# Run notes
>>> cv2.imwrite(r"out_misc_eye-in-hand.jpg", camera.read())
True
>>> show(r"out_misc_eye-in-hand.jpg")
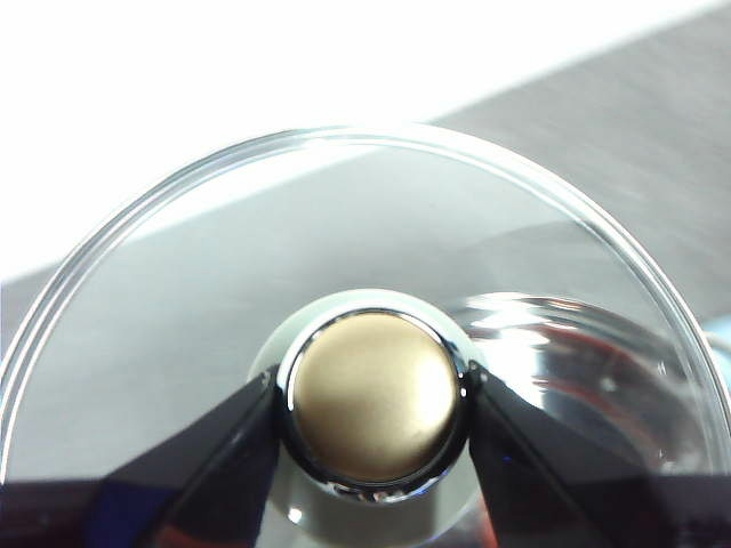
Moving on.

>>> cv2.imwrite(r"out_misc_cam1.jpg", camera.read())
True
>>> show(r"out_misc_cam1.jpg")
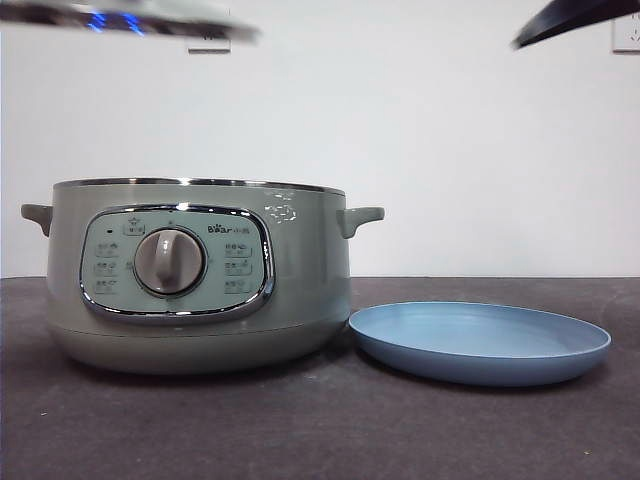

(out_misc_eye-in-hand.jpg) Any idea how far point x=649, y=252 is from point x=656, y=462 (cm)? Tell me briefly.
Roughly 28.7cm in a straight line.

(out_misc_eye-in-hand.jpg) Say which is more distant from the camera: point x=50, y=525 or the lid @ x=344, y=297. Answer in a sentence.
That would be the lid @ x=344, y=297.

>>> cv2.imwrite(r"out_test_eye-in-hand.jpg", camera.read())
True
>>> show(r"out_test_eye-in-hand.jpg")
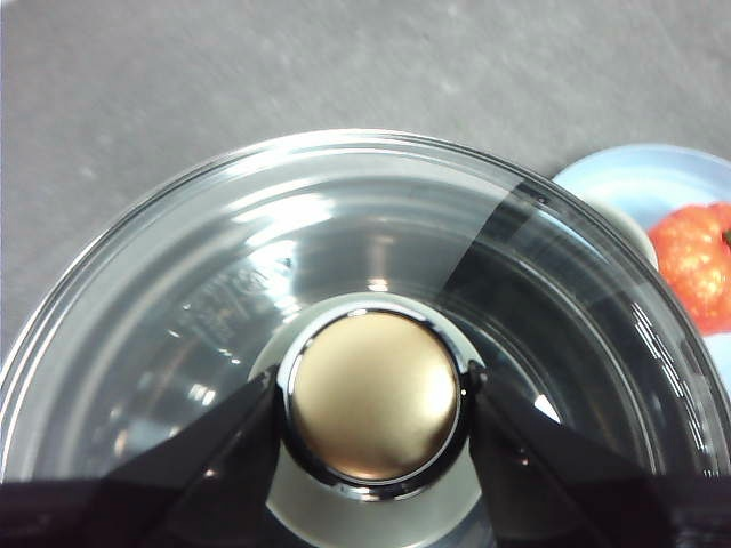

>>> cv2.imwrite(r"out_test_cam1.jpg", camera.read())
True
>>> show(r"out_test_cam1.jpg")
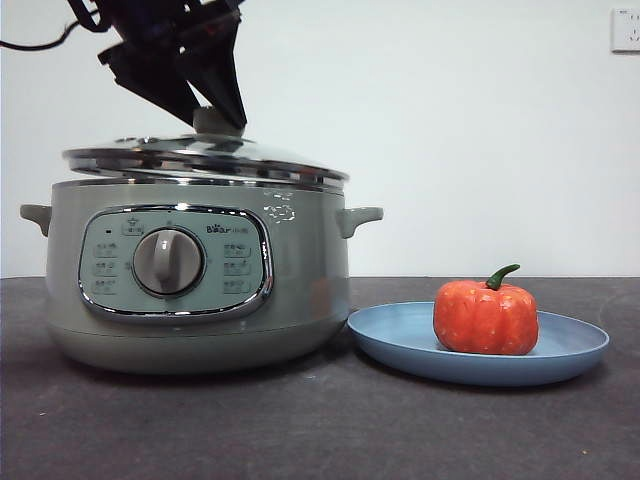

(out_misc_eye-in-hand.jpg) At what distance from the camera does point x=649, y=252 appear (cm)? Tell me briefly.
54.4cm from the camera.

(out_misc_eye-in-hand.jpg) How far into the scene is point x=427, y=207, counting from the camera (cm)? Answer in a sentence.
It's about 64.6cm away.

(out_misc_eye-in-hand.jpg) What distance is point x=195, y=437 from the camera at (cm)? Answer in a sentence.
It's roughly 9.2cm from the lens.

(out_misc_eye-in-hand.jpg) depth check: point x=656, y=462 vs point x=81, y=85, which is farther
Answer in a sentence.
Point x=81, y=85 is farther.

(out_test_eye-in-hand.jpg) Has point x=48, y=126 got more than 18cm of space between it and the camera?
Yes.

